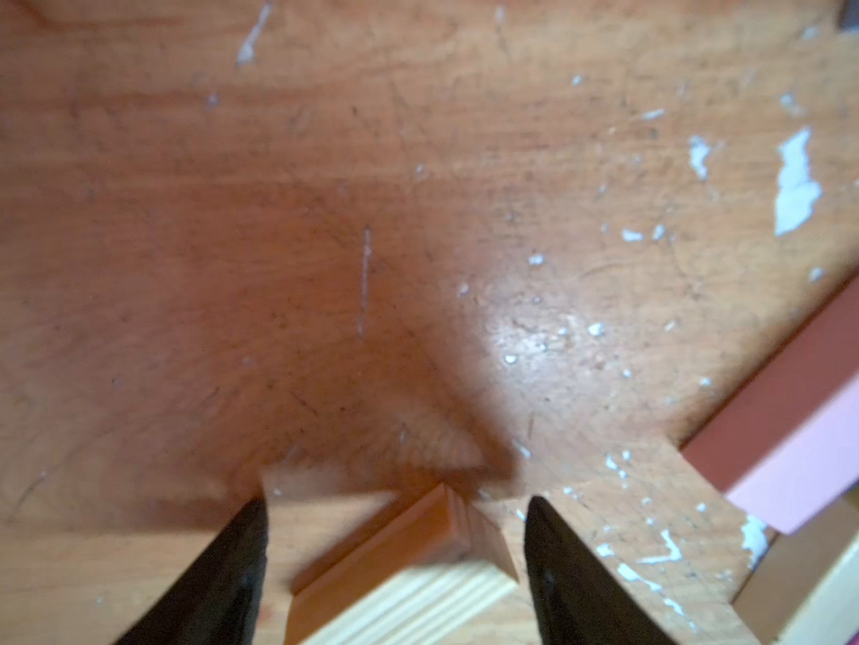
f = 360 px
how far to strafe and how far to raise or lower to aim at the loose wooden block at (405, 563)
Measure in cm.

0.2 cm right and 0.1 cm down to line up with the loose wooden block at (405, 563).

